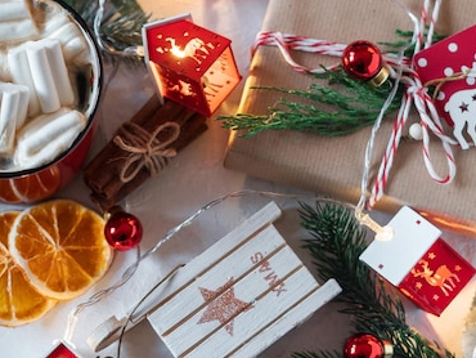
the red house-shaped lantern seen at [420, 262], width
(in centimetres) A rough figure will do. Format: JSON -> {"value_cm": 3}
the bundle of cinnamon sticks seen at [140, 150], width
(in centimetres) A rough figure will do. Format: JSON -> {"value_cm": 3}
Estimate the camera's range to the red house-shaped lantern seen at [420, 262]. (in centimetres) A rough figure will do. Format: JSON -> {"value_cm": 63}
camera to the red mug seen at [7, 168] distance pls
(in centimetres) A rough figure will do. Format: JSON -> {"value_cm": 58}
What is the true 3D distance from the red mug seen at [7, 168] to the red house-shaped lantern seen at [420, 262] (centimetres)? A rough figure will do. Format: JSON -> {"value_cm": 20}
